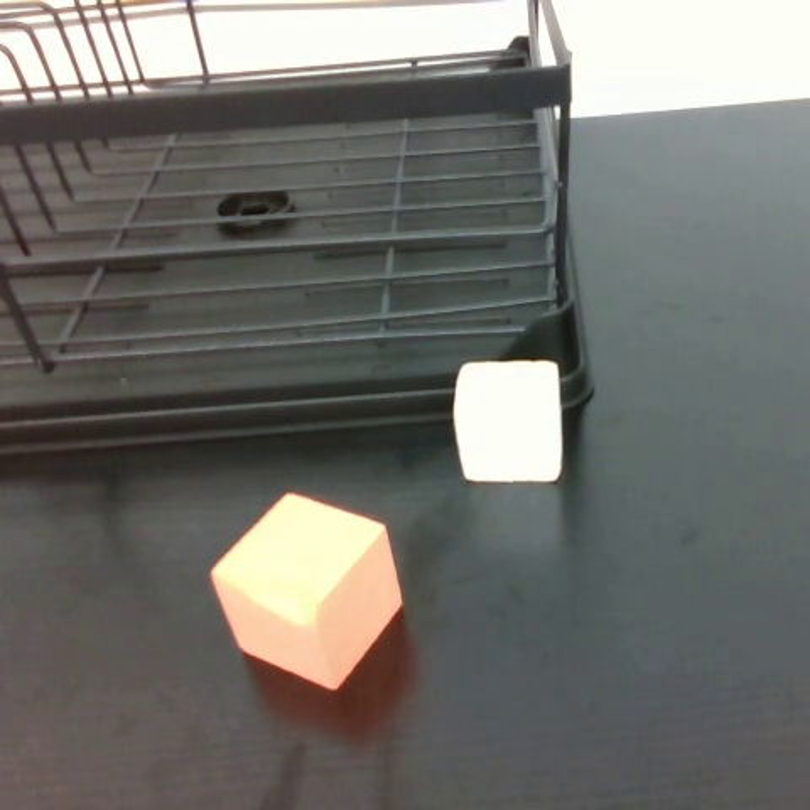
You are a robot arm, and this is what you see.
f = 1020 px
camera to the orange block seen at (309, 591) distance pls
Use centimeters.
29.8 cm, roughly.
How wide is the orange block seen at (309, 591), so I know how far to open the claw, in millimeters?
My estimate is 53 mm.
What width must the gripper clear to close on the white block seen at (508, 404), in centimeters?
The white block seen at (508, 404): about 3.9 cm.
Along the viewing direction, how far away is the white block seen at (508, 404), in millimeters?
I'd estimate 371 mm.
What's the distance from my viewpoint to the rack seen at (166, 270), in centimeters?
49.3 cm or so.
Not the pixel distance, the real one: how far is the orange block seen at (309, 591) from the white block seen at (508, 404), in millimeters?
roughly 108 mm
